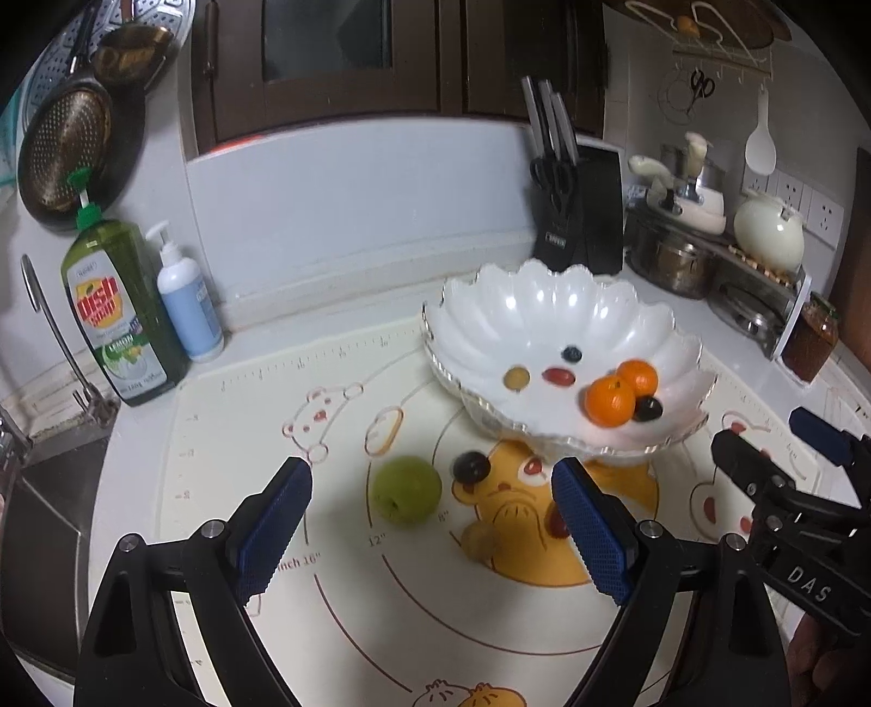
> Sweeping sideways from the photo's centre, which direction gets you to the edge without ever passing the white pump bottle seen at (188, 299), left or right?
right
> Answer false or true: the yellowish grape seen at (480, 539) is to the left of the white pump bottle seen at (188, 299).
false
